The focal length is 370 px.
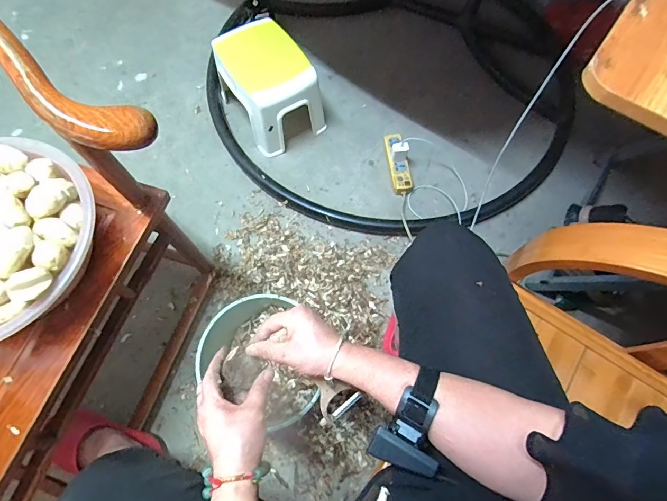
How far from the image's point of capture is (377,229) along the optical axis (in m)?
1.009

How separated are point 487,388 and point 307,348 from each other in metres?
0.192

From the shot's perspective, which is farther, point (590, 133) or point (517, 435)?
point (590, 133)

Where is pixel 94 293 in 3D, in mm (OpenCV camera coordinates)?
(-356, 63, 546)

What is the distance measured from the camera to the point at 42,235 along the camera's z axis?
1.558 ft

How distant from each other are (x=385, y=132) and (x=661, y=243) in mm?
835

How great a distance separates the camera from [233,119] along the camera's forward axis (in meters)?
1.172

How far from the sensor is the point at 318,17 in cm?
151.4

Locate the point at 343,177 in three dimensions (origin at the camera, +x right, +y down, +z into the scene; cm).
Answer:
(3.0, -21.6, 108.8)

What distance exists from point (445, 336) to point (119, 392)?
79.0 centimetres

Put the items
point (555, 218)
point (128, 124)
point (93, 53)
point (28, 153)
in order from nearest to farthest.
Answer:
point (128, 124) < point (28, 153) < point (555, 218) < point (93, 53)

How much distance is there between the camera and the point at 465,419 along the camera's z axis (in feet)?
1.155

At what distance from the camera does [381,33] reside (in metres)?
1.411

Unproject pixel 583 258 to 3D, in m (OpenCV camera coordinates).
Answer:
(0.311, 0.010, 0.457)

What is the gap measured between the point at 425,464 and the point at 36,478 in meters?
0.575

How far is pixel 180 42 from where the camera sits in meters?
1.287

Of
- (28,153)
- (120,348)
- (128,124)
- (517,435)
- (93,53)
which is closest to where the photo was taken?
(517,435)

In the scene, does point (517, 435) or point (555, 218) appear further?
point (555, 218)

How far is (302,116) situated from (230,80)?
0.710 feet

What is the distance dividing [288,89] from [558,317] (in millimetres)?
819

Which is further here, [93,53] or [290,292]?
[93,53]

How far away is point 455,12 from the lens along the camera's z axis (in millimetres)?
1276

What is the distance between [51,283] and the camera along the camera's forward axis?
0.451 m
